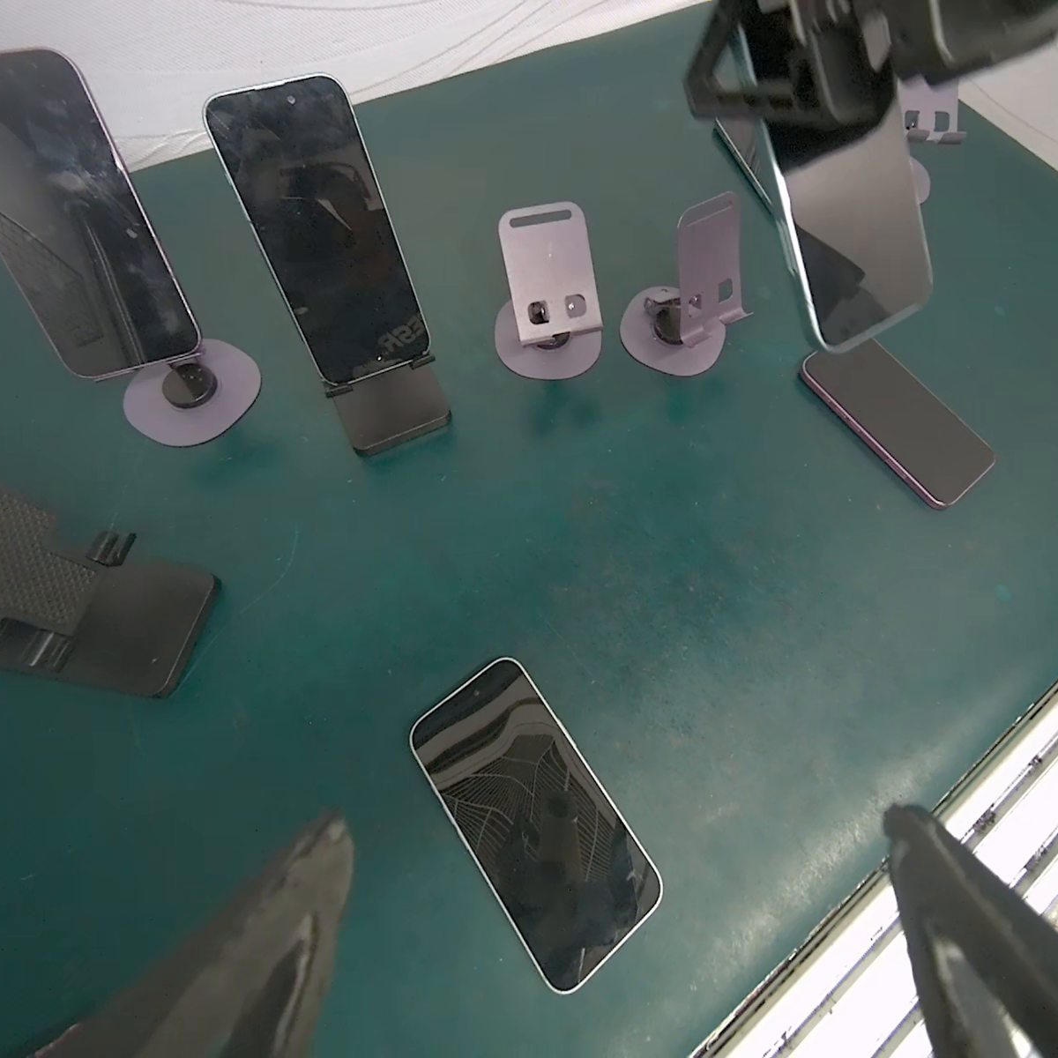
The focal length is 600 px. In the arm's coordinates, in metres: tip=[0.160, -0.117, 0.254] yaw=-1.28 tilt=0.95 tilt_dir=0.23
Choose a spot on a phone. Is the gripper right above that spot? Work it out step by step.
Phone: at (542, 828)
Where the gripper would land: (572, 845)
Gap right in the picture ~ -0.015 m
Gap up in the picture ~ 0.008 m
Picture right, in the arm's axes = (cos(yaw), sin(yaw)) = (cos(-1.28), sin(-1.28)) = (0.287, -0.958)
Picture up, in the arm's axes = (-sin(yaw), cos(yaw)) = (0.958, 0.287)
Move = gap right * picture right + gap up * picture up = -0.015 * (0.287, -0.958) + 0.008 * (0.958, 0.287) = (0.003, 0.017) m
Target = tip + move = (0.160, -0.117) + (0.003, 0.017) = (0.163, -0.100) m
Length of the move = sqrt(0.003**2 + 0.017**2) = 0.017 m
Lined up (within 0.02 m)? 0.017 < 0.02, so yes
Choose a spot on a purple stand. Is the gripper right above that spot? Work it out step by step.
Purple stand: at (178, 428)
Where the gripper would land: (572, 845)
Gap right in the picture ~ -0.272 m
Gap up in the picture ~ 0.236 m
Picture right, in the arm's axes = (cos(yaw), sin(yaw)) = (cos(-1.28), sin(-1.28)) = (0.287, -0.958)
Picture up, in the arm's axes = (-sin(yaw), cos(yaw)) = (0.958, 0.287)
Move = gap right * picture right + gap up * picture up = -0.272 * (0.287, -0.958) + 0.236 * (0.958, 0.287) = (0.148, 0.328) m
Target = tip + move = (0.160, -0.117) + (0.148, 0.328) = (0.308, 0.211) m
Length of the move = sqrt(0.148**2 + 0.328**2) = 0.360 m
Lined up (within 0.02 m)? 0.360 >= 0.02, so no
